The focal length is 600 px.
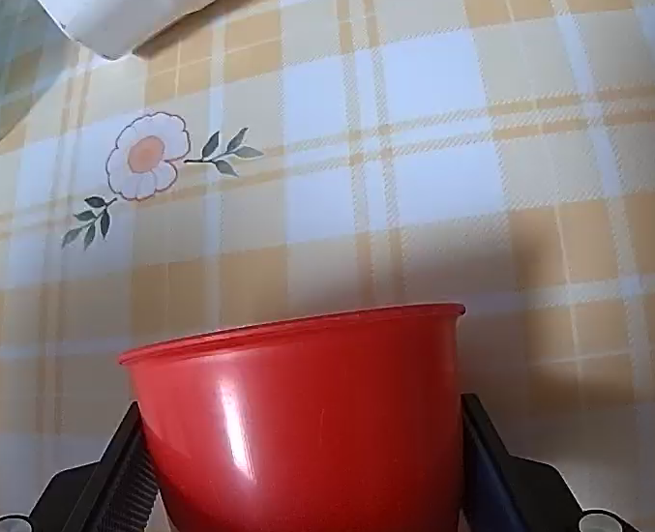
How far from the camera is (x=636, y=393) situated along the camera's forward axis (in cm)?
11.9

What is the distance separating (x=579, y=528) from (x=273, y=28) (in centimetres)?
15.9

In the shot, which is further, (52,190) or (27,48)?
(27,48)

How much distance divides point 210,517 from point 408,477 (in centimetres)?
3.1

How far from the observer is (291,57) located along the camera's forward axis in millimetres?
170

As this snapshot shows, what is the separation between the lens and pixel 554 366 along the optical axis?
126 millimetres

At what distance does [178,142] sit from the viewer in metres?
0.175

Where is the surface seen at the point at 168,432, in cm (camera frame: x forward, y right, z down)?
(8.9, -2.5, 2.6)

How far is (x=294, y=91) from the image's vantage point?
0.166 metres

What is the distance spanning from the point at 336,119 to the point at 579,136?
6.5cm

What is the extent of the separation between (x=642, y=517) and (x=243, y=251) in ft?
0.392

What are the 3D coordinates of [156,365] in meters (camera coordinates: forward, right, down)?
(0.089, -0.026, 0.015)

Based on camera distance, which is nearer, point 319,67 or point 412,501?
point 412,501

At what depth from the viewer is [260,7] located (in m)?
0.179

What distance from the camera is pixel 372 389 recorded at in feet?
0.270

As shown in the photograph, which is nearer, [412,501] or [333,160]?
[412,501]

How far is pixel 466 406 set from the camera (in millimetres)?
108
